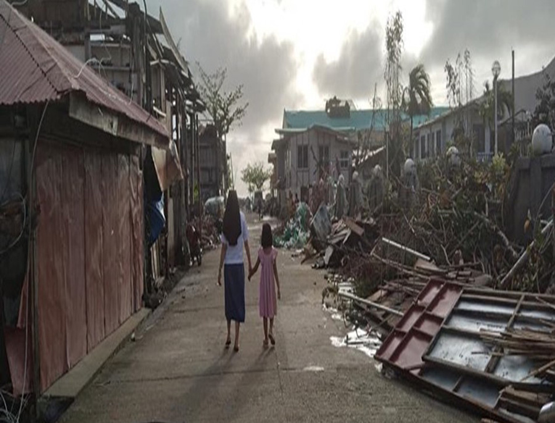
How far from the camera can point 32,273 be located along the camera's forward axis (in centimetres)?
584

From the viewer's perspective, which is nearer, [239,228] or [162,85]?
[239,228]

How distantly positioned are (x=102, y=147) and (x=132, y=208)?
2.13m

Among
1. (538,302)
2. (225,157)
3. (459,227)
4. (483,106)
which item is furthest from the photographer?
(225,157)

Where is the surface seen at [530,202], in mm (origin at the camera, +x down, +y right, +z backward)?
(-154, 4210, -10211)

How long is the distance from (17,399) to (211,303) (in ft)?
24.2

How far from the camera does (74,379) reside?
6918mm

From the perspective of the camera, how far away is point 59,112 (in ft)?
21.1

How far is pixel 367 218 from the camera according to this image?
18453 millimetres

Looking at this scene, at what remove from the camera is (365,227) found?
17391 millimetres

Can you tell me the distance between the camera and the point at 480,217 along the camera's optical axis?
10.8m

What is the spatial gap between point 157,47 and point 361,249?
7.17 m

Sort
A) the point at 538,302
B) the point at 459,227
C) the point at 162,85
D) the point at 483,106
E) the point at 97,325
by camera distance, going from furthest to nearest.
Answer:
the point at 483,106, the point at 162,85, the point at 459,227, the point at 97,325, the point at 538,302

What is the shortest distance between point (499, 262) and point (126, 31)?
7.94 meters

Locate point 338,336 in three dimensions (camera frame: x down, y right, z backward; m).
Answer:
(1.93, 0.94, -9.46)

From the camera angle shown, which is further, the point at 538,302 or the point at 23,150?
the point at 538,302

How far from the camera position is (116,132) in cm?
684

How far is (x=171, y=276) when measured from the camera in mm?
16125

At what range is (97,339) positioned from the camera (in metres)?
8.38

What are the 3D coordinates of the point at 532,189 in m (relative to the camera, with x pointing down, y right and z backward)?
(-0.36, 4.22, -10.17)

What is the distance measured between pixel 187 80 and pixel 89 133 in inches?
436

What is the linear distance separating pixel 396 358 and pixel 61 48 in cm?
644

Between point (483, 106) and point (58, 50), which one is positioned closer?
point (58, 50)
